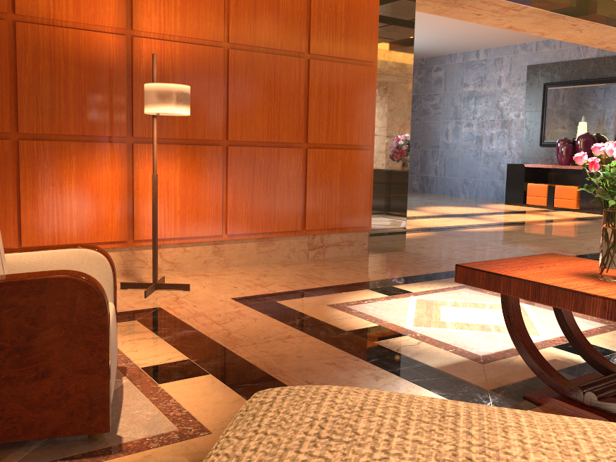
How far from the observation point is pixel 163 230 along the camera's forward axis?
503cm

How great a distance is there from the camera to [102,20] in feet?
15.0

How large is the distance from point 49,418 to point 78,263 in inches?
29.3

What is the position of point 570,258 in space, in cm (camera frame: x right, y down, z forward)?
(130, 13, 305)

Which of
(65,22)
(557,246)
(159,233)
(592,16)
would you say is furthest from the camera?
(592,16)

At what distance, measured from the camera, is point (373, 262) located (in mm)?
5847

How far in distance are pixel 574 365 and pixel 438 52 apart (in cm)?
1306

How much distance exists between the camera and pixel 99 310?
6.92 feet

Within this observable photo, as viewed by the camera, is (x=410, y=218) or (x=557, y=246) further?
(x=410, y=218)

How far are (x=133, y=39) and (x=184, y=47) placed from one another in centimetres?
40

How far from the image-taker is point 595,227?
915 centimetres

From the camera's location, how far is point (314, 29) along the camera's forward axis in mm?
5581

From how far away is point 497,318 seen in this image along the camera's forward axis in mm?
3939

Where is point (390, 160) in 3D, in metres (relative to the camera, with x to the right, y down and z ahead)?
(0.84, -0.71, 6.31)

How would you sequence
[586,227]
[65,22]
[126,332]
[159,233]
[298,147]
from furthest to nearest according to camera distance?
[586,227] > [298,147] > [159,233] > [65,22] > [126,332]

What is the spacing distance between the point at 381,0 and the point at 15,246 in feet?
12.9

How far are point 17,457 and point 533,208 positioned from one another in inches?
453

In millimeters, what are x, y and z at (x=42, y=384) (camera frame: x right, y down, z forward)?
(-876, 506, 2096)

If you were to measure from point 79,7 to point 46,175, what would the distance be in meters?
1.23

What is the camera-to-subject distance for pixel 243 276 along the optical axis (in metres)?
5.07

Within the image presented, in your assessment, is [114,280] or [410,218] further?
[410,218]

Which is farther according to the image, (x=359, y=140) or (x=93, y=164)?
(x=359, y=140)

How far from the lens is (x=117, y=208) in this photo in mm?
4809
